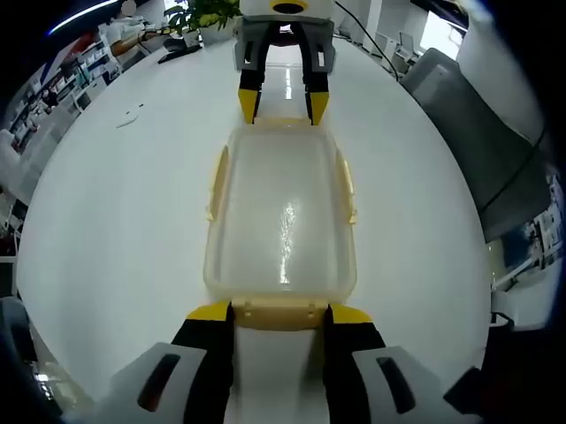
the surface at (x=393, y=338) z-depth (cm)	11
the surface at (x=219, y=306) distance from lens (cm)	10
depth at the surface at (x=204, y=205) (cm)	16
